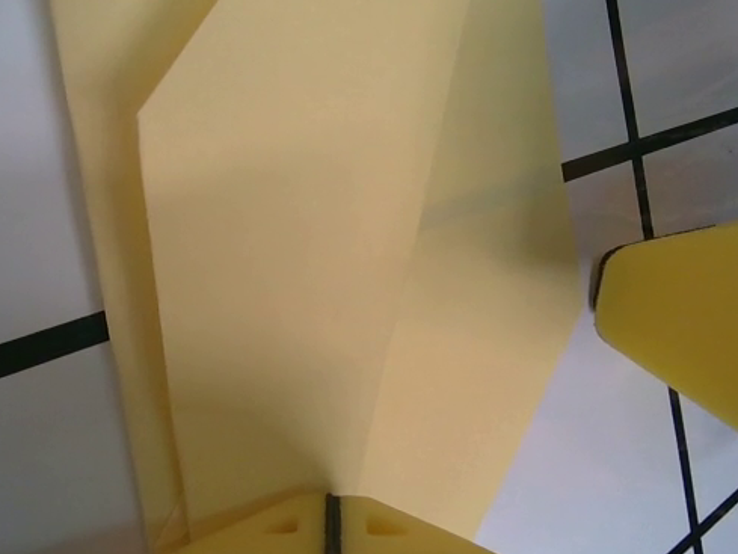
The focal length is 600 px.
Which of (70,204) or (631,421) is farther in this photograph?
(631,421)

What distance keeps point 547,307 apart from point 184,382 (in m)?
0.08

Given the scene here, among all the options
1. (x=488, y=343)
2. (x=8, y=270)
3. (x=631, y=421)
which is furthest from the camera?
(x=631, y=421)

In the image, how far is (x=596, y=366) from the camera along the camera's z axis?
0.437ft

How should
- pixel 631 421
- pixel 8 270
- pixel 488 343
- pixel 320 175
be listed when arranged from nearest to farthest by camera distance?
pixel 8 270, pixel 320 175, pixel 488 343, pixel 631 421

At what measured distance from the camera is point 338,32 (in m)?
0.09

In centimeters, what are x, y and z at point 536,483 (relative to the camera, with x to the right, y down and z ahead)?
(3.4, 4.2, 12.3)

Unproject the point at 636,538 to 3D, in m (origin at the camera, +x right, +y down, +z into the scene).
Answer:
(0.063, 0.062, 0.142)

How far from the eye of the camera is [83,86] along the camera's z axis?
2.93 inches

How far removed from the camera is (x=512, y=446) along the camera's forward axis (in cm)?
11.8

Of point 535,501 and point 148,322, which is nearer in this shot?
point 148,322

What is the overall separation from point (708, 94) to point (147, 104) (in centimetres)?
14.0

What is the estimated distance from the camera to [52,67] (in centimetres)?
7.3

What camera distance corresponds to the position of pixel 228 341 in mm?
82

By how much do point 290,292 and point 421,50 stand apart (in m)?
0.05

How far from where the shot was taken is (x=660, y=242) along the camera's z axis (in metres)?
0.09

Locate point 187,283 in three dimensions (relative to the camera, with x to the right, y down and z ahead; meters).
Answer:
(-0.024, 0.001, 0.079)

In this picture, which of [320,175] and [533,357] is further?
[533,357]

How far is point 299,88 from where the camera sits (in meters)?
0.09

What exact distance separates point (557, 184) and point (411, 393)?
0.05 metres

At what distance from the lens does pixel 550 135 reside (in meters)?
0.12

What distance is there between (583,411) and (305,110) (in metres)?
0.09

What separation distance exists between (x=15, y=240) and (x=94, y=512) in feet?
0.12
